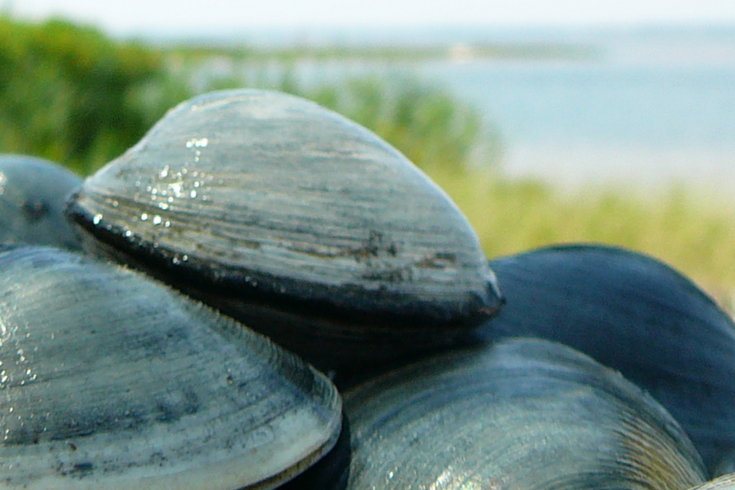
### Estimate how far from the lens the blue-gray clam shell at (x=293, y=227) is. Measure in cm. Just the number.
24.5

